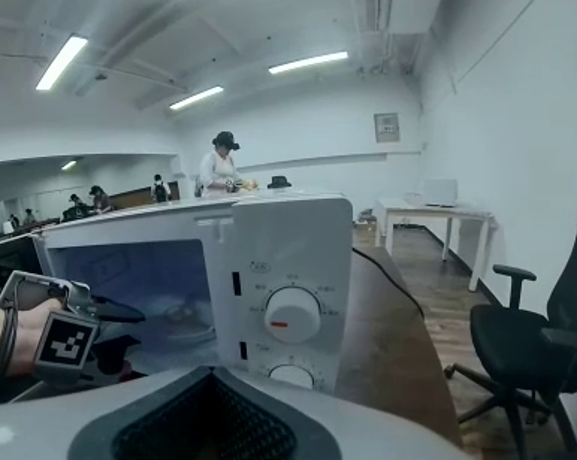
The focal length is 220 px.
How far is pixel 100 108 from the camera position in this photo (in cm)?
337.6

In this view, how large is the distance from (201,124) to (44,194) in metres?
4.120

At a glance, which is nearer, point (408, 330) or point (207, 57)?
point (408, 330)

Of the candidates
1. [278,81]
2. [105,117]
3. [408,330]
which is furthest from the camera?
[278,81]

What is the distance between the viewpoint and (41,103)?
87.38 inches

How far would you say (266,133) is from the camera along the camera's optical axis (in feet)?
16.369

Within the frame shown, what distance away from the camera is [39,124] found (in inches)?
89.10

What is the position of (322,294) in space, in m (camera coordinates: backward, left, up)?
(-0.164, -0.025, -0.046)

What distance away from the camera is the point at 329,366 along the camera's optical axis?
179 millimetres

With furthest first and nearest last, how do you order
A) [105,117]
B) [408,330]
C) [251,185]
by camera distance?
[105,117] → [251,185] → [408,330]

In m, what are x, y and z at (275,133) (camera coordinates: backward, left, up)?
(-4.956, 0.209, 2.127)

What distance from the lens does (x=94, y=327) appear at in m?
0.152

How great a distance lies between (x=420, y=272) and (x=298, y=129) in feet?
12.044

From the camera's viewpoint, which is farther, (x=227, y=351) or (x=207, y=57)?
(x=207, y=57)

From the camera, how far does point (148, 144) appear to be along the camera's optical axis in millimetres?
4613

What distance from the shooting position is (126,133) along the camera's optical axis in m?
4.024

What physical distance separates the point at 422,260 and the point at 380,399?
124.54 inches

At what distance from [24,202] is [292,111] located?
610.1 cm

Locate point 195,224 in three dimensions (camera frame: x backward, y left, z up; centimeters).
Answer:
(-19.4, 8.4, 0.6)

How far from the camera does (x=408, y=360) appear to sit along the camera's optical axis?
0.332 m

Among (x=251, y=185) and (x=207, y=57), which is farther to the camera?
(x=207, y=57)

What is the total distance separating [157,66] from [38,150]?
267.5 centimetres

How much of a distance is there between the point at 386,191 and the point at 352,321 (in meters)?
4.861
